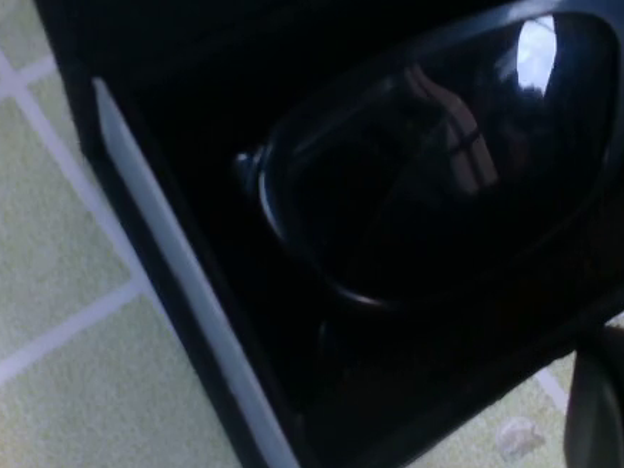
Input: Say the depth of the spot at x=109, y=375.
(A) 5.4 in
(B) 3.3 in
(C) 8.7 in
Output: (A) 5.4 in
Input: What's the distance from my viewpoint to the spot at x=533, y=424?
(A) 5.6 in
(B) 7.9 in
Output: (A) 5.6 in
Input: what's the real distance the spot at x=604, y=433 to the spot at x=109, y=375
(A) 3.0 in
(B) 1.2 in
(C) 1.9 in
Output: (A) 3.0 in
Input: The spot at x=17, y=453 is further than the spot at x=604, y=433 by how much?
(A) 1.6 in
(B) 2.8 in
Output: (A) 1.6 in
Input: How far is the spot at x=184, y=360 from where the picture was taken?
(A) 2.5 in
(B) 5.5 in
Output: (B) 5.5 in
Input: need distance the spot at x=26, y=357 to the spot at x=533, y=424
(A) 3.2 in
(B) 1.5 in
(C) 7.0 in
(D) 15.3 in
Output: (A) 3.2 in
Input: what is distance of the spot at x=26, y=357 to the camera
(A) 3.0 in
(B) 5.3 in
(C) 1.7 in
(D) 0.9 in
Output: (B) 5.3 in
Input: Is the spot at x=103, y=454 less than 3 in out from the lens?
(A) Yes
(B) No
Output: (B) No
